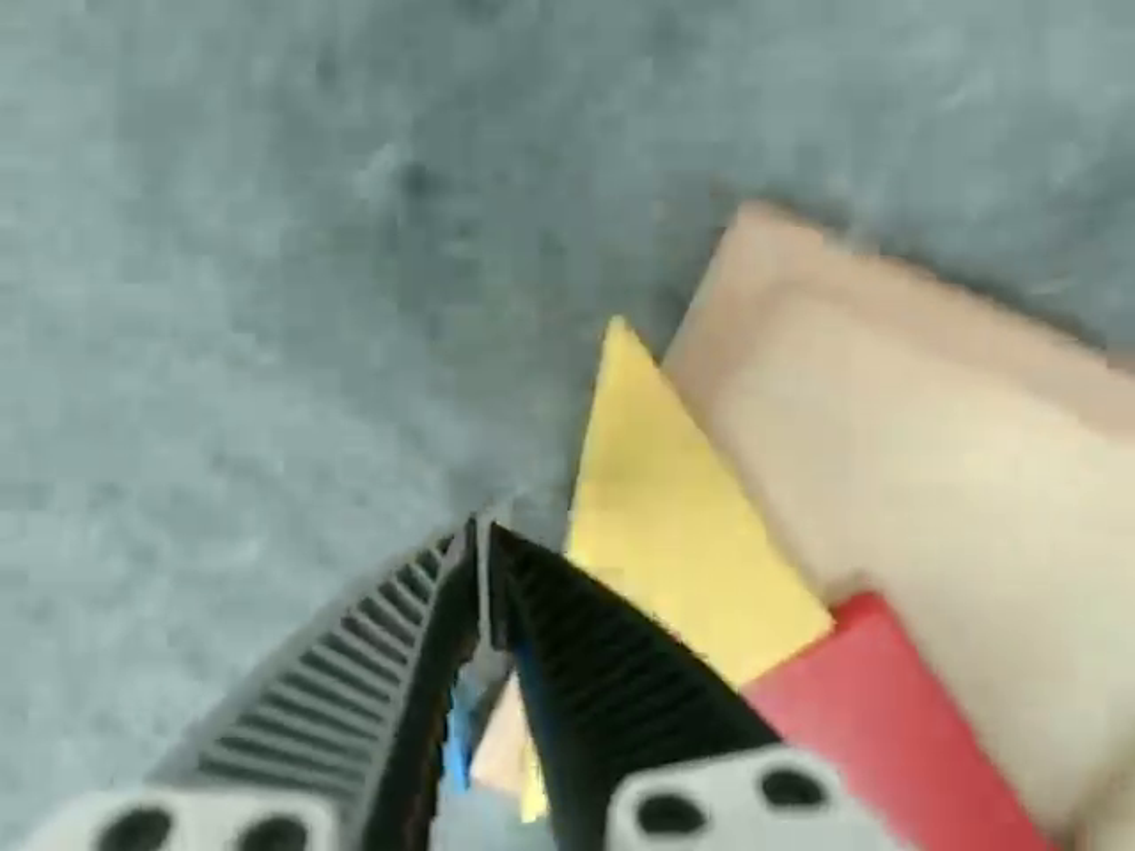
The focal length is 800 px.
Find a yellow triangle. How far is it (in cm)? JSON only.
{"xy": [667, 530], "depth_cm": 15.6}
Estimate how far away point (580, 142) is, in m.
0.135
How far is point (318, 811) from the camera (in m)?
0.070
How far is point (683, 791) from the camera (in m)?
0.073
